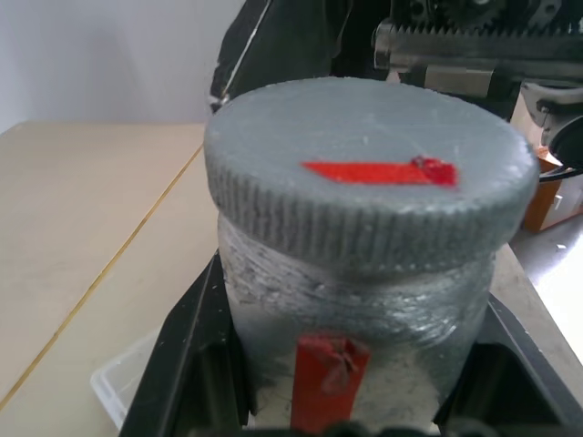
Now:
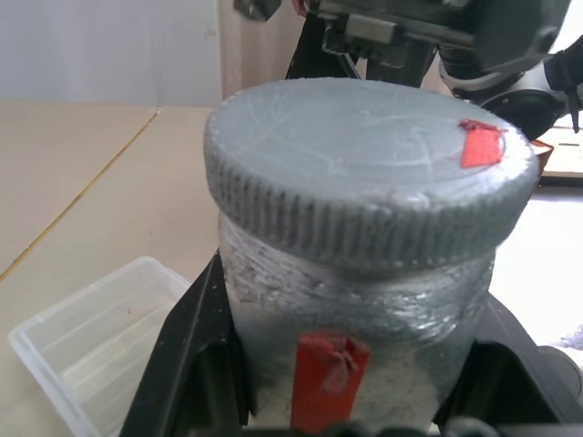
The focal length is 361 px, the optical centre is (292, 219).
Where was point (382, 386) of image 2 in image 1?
on the gripper
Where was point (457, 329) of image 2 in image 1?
on the gripper
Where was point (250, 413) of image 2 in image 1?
on the gripper
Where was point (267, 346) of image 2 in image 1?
on the gripper
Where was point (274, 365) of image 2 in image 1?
on the gripper
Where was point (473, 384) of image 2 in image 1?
on the gripper
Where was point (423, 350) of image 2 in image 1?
on the gripper
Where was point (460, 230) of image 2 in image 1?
on the gripper
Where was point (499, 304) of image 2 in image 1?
on the gripper
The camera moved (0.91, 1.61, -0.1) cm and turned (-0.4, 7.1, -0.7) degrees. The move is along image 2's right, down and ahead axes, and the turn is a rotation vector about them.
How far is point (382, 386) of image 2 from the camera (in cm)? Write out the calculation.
Match in image 1: it moves with the camera, so can't triangulate
Estimated depth ≈ 5.8 cm
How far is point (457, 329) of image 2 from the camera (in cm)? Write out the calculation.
Match in image 1: it moves with the camera, so can't triangulate
Estimated depth ≈ 5.7 cm
